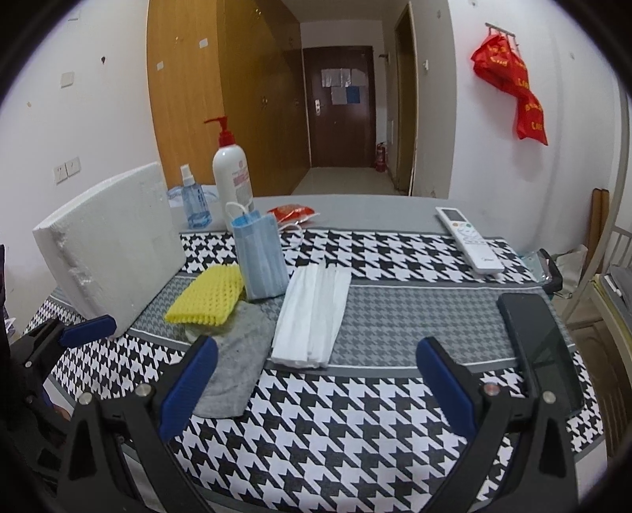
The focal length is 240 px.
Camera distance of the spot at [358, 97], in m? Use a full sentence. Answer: The spot at [358, 97] is at a depth of 2.89 metres.
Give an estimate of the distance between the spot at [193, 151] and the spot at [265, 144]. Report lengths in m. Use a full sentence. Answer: The distance from the spot at [193, 151] to the spot at [265, 144] is 0.70 metres.
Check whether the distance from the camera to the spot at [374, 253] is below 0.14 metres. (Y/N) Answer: N
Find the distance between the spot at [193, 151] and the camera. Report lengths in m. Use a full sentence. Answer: The camera sees the spot at [193, 151] at a depth of 1.29 metres.
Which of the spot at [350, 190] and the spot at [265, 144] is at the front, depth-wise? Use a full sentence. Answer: Of the spot at [350, 190] and the spot at [265, 144], the lower depth value goes to the spot at [265, 144].
